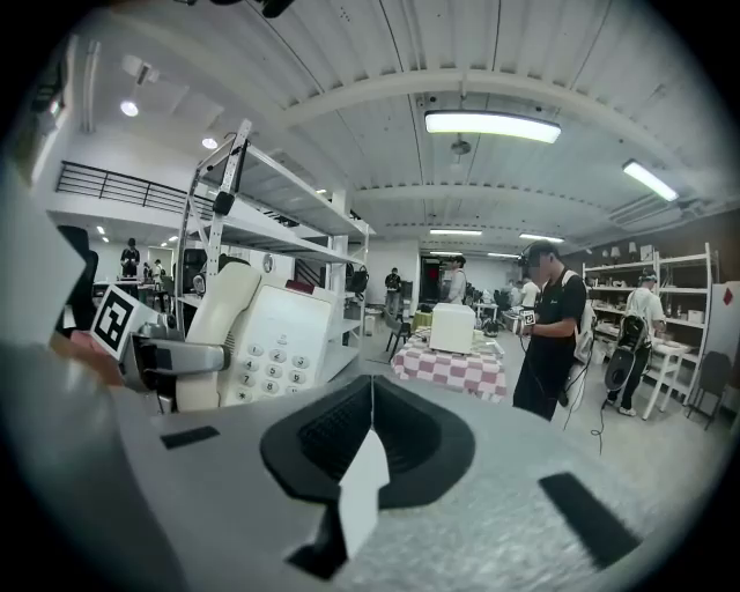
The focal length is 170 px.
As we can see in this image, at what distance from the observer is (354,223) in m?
2.040

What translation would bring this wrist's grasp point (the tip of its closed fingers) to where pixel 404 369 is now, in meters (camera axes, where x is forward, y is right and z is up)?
(0.890, 0.199, -0.415)

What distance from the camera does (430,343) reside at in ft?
3.431

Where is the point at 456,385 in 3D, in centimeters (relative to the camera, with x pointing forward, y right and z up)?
(87.5, 48.0, -53.6)

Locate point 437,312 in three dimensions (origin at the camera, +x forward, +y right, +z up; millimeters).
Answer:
(1024, 399, -125)

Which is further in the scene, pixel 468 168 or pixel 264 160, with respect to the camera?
pixel 468 168

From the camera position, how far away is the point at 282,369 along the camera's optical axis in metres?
0.188

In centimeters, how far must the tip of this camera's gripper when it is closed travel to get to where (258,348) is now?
15.4

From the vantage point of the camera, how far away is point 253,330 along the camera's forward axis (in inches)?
7.45

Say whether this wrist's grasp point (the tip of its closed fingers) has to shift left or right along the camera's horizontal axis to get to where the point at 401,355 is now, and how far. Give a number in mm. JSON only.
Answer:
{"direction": "right", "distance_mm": 183}

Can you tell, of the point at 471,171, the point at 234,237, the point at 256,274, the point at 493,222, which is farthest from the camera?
the point at 493,222

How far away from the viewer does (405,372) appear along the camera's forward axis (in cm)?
99.7

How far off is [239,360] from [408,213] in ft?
14.569

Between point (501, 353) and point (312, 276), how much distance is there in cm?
587.9

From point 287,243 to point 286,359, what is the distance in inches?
48.49

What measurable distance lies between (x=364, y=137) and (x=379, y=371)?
299.8 centimetres

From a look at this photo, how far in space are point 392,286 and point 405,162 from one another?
146.32 inches

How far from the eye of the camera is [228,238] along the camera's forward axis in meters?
1.031

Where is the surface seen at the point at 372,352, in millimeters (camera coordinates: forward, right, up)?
(2872, 9, -1017)

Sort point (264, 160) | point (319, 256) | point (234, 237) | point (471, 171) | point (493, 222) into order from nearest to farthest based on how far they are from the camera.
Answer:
point (264, 160)
point (234, 237)
point (319, 256)
point (471, 171)
point (493, 222)

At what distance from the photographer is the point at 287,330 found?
207 mm

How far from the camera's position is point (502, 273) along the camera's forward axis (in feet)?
17.563

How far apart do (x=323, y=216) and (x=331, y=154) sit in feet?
3.758

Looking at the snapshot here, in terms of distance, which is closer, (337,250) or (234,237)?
(234,237)

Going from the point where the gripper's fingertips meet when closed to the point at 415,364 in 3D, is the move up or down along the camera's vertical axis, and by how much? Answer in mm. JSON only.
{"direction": "down", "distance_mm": 375}

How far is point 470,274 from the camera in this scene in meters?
5.725

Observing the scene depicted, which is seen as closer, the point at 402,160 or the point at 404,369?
the point at 404,369
